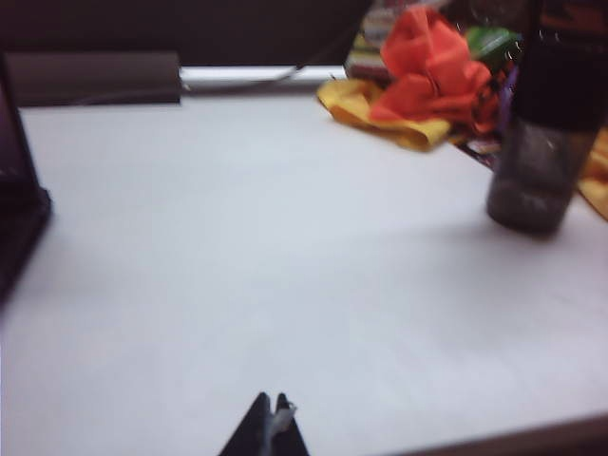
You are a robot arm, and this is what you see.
What is the Euclidean distance from the gripper fingertips to the laptop in centimeters? Roughly is fine.
=> about 35 centimetres
